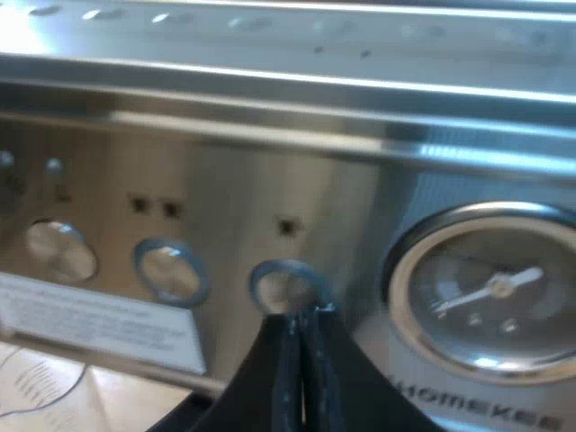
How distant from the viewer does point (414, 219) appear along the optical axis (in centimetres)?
10.3

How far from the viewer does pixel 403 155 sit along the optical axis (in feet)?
0.314

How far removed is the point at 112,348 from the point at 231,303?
0.160 ft

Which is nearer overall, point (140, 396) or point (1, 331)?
point (1, 331)

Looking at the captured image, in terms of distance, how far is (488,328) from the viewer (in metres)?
0.116

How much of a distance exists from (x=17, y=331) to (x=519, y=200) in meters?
0.150

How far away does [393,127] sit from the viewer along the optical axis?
0.306 ft

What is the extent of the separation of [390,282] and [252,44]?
55mm

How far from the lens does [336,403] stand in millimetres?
77

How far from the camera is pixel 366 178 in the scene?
0.330 ft

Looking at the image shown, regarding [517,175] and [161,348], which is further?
[161,348]

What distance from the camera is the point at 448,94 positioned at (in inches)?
3.53

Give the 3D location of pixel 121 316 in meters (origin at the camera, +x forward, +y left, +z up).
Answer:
(0.149, 0.047, -0.024)

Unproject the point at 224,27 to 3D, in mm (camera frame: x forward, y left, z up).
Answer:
(114, 15, 41)

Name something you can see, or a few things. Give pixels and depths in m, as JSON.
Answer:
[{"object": "round pressure gauge", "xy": [491, 292], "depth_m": 0.112}, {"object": "round silver button", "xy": [282, 286], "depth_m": 0.124}]

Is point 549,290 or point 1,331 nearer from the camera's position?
point 549,290

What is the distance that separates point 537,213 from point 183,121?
0.066 meters

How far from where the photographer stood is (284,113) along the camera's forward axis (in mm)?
98
